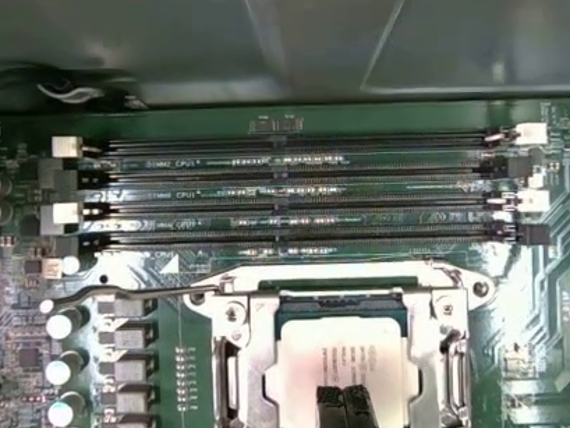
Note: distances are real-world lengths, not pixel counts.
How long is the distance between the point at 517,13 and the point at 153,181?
0.406ft

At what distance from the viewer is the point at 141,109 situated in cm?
18.8

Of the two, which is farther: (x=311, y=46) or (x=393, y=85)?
(x=393, y=85)

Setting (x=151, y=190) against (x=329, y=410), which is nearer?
(x=329, y=410)

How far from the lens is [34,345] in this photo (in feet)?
0.63

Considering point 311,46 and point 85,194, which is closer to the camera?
point 311,46

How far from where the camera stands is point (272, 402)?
0.18m

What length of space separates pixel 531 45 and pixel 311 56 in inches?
2.06

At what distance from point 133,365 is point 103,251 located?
0.127 feet

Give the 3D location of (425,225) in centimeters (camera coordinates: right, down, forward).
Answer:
(4.6, 0.4, 18.1)

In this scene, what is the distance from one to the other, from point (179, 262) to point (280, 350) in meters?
0.04

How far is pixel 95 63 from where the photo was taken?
14.7 cm

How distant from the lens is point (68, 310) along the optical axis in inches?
7.36

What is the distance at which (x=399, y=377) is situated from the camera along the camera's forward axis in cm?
17.7

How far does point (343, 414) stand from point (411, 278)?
0.06 meters

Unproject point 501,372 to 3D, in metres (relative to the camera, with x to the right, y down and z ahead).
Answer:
(0.072, 0.053, 0.183)

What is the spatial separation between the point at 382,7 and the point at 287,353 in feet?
0.38

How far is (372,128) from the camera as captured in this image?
181 mm

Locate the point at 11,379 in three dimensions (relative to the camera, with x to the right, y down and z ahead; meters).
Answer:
(-0.093, 0.056, 0.192)

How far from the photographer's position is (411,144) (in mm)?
180

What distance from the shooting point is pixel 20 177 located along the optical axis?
189 millimetres
